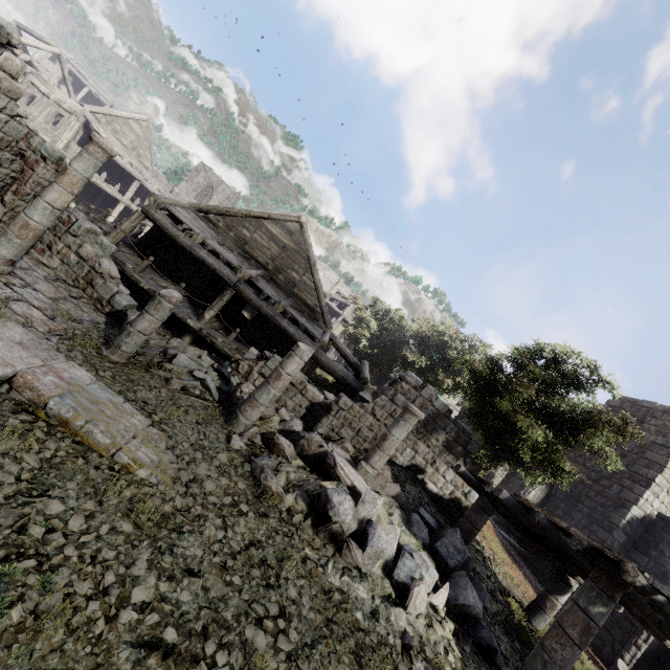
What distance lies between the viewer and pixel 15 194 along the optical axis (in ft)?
32.1

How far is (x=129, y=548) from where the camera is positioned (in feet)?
13.9

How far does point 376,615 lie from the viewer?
5566 mm

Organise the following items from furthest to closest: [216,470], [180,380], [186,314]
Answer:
1. [186,314]
2. [180,380]
3. [216,470]

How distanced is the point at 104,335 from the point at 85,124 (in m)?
22.6

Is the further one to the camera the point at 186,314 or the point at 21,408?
the point at 186,314

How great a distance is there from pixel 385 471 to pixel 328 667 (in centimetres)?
534

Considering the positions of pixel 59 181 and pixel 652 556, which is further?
pixel 652 556

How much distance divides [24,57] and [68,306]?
25093mm

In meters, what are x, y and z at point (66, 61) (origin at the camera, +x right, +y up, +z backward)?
(-29.91, 30.49, -37.31)

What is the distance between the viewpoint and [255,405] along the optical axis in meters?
8.45

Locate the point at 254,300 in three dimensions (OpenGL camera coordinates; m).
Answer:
(-3.17, 1.35, -13.26)

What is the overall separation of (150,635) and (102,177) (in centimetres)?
2857

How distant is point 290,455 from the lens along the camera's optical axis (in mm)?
8281

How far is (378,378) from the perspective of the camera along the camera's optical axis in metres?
41.5

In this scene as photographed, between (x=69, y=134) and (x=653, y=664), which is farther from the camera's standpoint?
(x=69, y=134)

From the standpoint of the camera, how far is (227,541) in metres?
5.23

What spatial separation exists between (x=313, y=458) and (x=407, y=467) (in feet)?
15.8

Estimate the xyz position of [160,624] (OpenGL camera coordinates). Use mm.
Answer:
(-1935, -3213, -3719)

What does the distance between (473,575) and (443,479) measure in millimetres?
2983

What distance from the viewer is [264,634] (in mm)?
4270

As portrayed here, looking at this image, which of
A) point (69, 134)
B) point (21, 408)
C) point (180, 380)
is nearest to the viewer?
point (21, 408)

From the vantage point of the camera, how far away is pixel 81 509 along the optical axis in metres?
4.28
